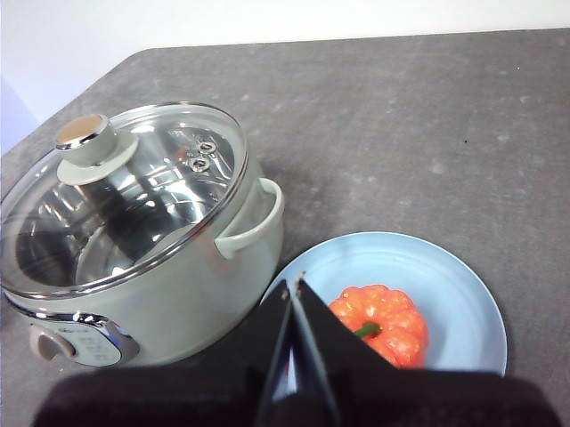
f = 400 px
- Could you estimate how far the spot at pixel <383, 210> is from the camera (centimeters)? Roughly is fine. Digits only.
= 44
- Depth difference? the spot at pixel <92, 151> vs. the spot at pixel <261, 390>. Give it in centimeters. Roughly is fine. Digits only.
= 24
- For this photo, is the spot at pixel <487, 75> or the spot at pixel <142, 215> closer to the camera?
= spot at pixel <142, 215>
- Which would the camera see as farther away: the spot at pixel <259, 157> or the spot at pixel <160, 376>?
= spot at pixel <259, 157>
